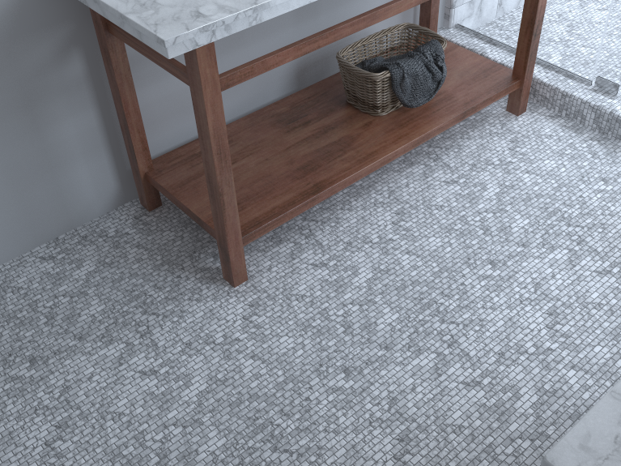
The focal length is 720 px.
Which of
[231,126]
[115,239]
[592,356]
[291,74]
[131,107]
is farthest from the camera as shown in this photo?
[291,74]

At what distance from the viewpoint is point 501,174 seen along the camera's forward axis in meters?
2.62

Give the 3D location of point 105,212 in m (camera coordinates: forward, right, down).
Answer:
(2.54, -0.72, -0.07)

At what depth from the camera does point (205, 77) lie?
1.77 metres

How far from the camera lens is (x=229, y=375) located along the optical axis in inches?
78.3

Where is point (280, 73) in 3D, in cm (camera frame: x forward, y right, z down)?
(276, -11, -61)

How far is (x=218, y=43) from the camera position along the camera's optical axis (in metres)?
2.50

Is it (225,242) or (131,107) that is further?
(131,107)

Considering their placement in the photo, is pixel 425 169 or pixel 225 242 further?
pixel 425 169

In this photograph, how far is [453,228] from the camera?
241 cm

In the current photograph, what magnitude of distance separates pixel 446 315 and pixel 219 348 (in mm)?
673

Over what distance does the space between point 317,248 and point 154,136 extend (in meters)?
0.70

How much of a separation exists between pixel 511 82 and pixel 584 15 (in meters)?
2.54

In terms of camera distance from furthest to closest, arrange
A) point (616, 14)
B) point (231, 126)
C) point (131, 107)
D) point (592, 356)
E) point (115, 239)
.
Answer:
point (616, 14) → point (231, 126) → point (115, 239) → point (131, 107) → point (592, 356)

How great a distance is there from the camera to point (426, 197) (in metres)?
2.54

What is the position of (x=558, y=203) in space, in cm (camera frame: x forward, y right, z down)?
(249, 87, -10)

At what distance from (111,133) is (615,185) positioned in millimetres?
1762

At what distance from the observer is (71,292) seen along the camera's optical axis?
2.26 metres

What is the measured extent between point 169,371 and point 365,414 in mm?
562

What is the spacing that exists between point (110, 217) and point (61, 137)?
354mm

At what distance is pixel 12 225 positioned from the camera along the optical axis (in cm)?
232

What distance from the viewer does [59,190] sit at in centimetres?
238

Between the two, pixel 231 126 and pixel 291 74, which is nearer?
pixel 231 126
